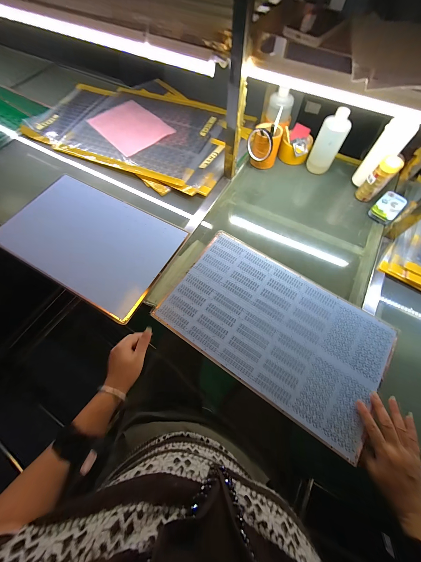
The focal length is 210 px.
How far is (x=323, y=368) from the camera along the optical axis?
44.8cm

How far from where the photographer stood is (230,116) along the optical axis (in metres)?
0.52

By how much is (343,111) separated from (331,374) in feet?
2.14

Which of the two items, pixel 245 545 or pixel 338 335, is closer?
pixel 245 545

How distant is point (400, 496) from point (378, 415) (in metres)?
0.11

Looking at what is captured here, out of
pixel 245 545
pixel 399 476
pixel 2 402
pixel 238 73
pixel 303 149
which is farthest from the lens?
pixel 2 402

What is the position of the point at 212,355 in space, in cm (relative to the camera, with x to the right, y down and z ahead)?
(0.5, 16.3, 46.1)

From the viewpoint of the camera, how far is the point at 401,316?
85.9 cm

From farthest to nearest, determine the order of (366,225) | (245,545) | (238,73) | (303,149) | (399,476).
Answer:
(303,149)
(366,225)
(238,73)
(399,476)
(245,545)

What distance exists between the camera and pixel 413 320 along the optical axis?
0.82 meters

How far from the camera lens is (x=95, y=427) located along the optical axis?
34.5 cm

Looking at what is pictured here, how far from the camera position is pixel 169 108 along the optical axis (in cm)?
81.9

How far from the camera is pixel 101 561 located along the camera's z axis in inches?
6.01

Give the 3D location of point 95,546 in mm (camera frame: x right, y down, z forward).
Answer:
(-88, 204, 161)

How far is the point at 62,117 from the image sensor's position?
804mm

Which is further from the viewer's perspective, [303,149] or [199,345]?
[303,149]

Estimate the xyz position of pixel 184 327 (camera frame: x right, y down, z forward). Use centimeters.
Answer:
(-6.0, 10.8, 48.7)

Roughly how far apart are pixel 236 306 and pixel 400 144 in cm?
58.5

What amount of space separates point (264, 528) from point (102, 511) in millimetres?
155

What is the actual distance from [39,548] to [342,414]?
46.9 centimetres

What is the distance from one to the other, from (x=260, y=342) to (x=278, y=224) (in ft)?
1.11

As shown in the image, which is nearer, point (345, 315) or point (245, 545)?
point (245, 545)

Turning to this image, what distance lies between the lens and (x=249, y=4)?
36.4 centimetres
